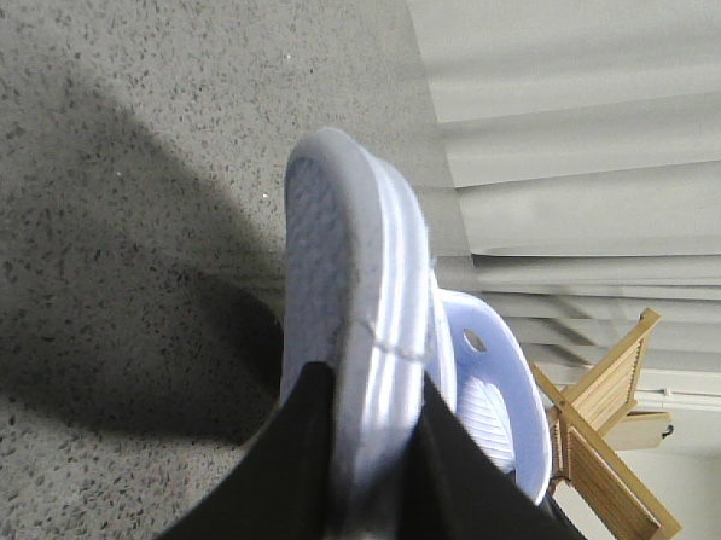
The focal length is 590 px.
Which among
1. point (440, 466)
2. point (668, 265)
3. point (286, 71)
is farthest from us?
point (668, 265)

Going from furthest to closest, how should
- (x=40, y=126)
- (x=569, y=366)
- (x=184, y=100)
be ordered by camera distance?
(x=569, y=366), (x=184, y=100), (x=40, y=126)

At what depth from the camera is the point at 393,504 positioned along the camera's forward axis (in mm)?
93

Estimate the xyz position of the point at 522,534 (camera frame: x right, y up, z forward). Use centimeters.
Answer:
(1.8, -2.9, 6.7)

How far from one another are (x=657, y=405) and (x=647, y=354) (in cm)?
32.3

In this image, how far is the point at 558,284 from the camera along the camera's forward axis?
3.329ft

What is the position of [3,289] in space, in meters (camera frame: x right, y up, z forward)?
(-0.096, -0.005, 0.162)

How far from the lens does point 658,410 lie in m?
1.48

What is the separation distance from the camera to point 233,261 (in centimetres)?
27.0

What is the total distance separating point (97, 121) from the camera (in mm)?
191

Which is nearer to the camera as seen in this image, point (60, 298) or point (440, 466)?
point (440, 466)

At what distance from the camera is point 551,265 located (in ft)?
3.19

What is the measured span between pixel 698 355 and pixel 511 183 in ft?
2.10

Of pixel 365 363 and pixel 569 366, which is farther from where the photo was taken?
pixel 569 366

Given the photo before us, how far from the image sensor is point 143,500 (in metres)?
0.22

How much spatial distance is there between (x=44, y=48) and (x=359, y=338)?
141mm

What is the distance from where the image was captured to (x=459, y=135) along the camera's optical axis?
73.6 centimetres

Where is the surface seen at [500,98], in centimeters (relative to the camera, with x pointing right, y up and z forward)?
(15.2, 18.6, 63.7)

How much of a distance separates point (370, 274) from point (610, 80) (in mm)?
584

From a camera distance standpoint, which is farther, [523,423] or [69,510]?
[523,423]

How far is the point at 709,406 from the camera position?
1396 millimetres

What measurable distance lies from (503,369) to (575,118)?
544mm

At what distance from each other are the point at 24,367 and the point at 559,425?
0.91 m
